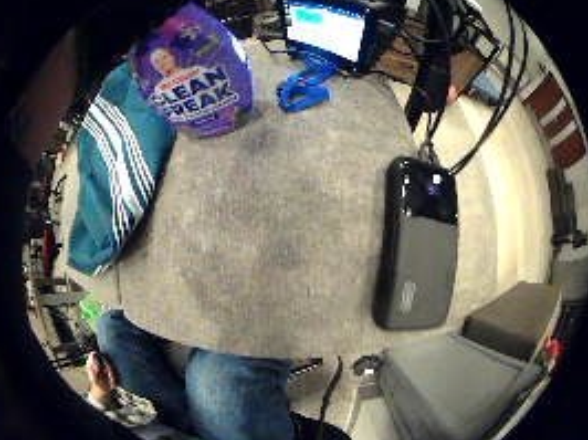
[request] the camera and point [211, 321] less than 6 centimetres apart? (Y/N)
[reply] N.
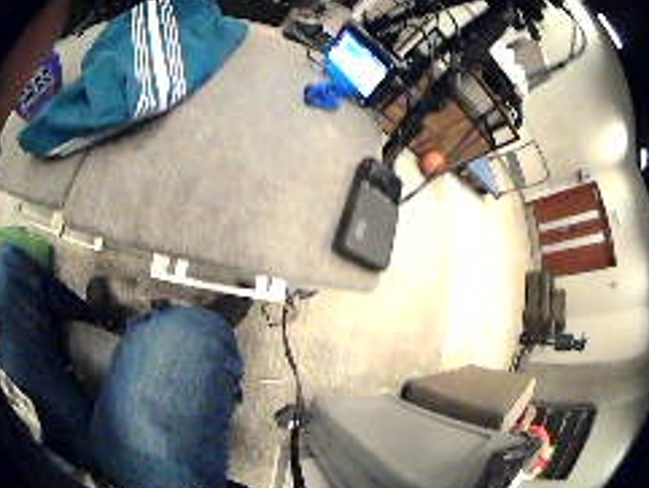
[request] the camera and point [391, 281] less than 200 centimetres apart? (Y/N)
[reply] Y.
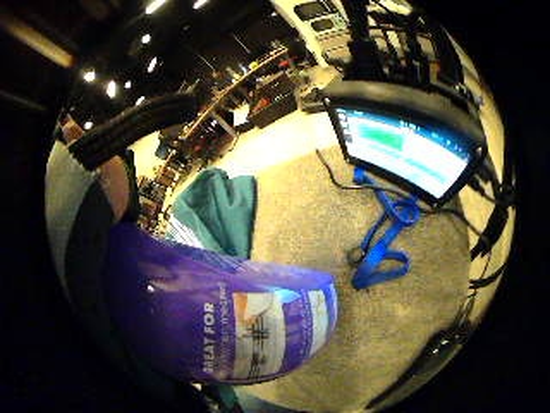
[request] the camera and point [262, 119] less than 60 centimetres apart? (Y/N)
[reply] N.
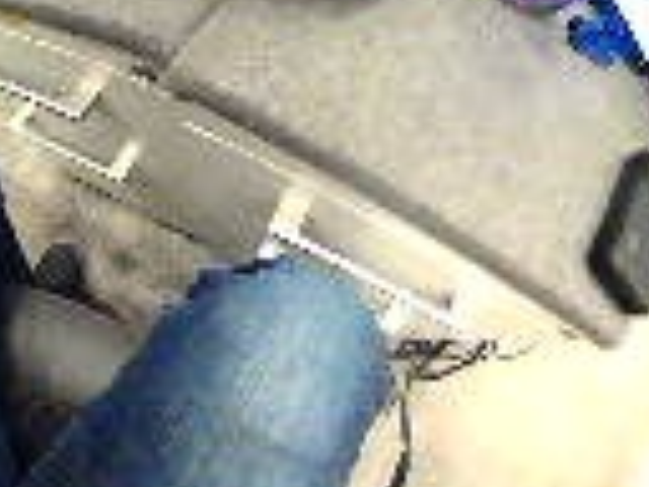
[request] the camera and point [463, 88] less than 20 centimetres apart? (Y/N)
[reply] N.
